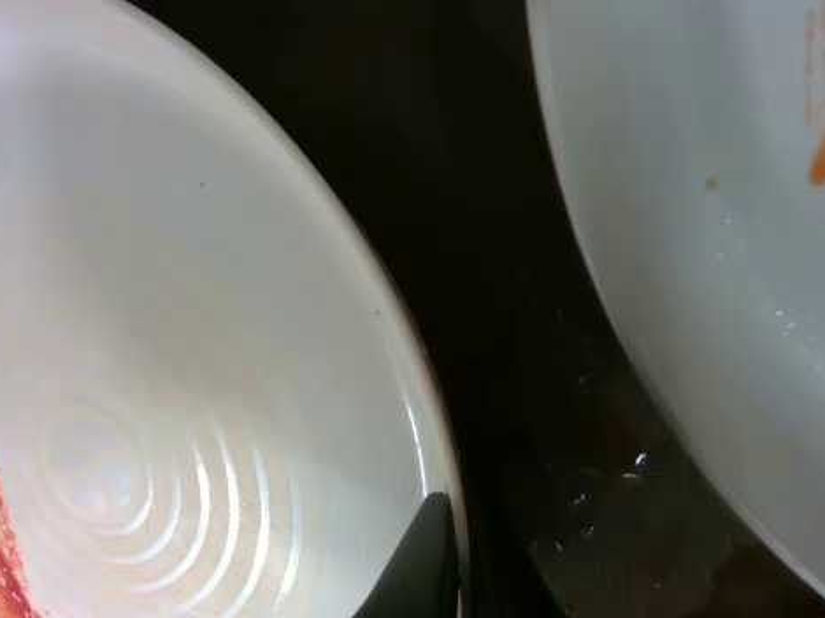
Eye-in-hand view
Query: Do you know how far the fingertips are from the plate near (195, 473)? Reply in plain English.
Result: Around 6 cm to the plate near (195, 473).
